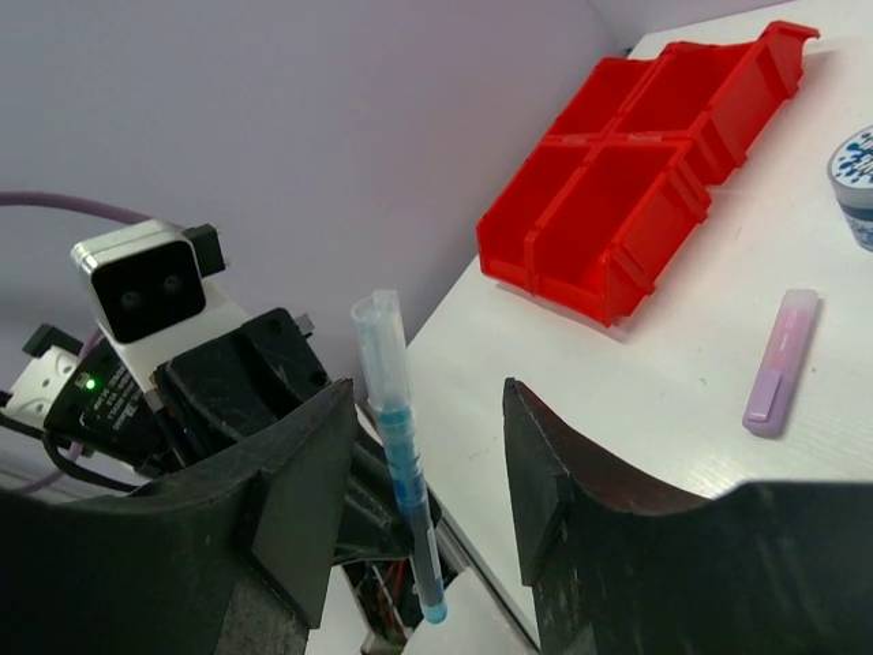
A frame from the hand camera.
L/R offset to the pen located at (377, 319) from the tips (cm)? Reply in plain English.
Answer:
The lateral shift required before the jaws line up with the pen located at (377, 319) is 1.1 centimeters to the left.
